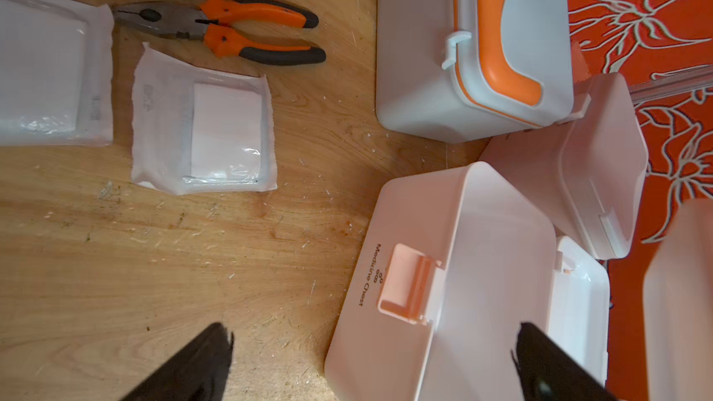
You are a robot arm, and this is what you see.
Question: Estimate the distance between the camera and the peach latch.
Answer: The estimated depth of the peach latch from the camera is 0.204 m.

Question: lateral offset of the peach latch from the end effector's fingertips.
Answer: The side offset from the fingertips to the peach latch works out to 0.026 m right.

